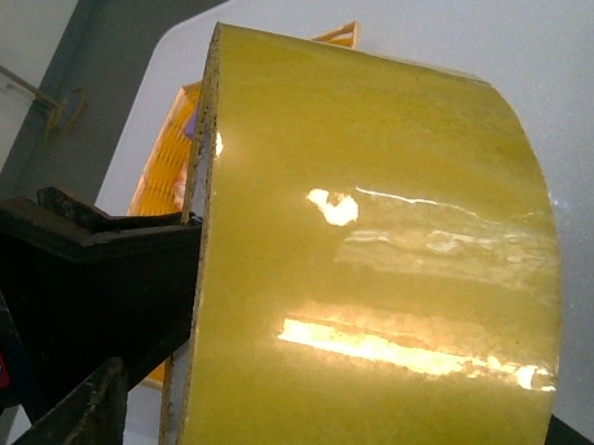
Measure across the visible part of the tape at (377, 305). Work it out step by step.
Actual size ≈ 4.9 cm
Edges: (196, 294), (559, 340)
Size in pixels = √((559 - 196)² + (340 - 294)²) = 366 px
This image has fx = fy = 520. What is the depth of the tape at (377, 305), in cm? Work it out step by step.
Distance = focal length × actual size / size in pixels = 520 × 4.9 / 366 = 7.0 cm
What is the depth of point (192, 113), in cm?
69.6
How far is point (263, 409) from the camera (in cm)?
6.5
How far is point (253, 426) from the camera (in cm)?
6.5
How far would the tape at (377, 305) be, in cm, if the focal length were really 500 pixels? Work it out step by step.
Distance = focal length × actual size / size in pixels = 500 × 4.9 / 366 = 6.7 cm
